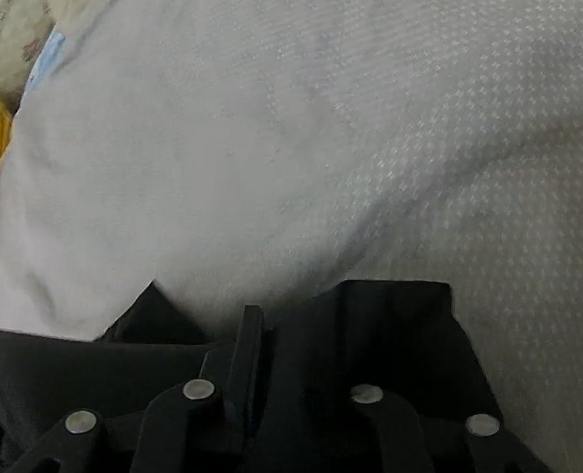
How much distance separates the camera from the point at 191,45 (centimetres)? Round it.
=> Depth: 31 cm.
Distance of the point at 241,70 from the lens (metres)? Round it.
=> 0.27 m.
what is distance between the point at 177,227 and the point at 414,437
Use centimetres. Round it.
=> 27 cm
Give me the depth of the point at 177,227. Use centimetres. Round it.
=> Depth: 30 cm.
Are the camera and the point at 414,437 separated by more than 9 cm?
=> No
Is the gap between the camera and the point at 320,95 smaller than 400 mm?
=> Yes
